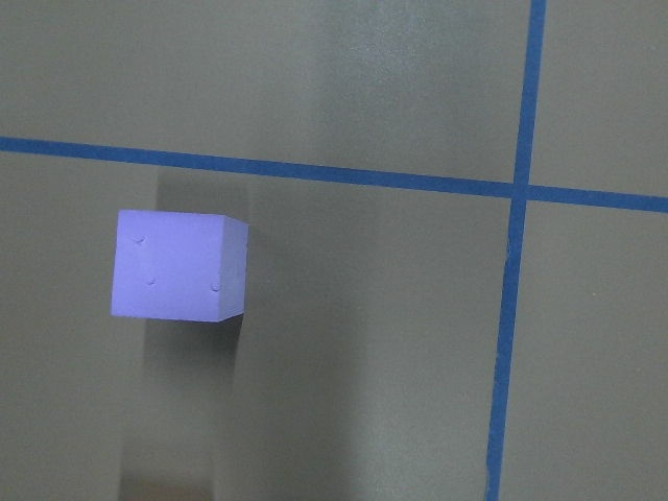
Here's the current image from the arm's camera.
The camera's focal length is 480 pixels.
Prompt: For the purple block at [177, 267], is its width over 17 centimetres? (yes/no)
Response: No.

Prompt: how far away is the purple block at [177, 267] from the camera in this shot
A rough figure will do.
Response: 11 inches.

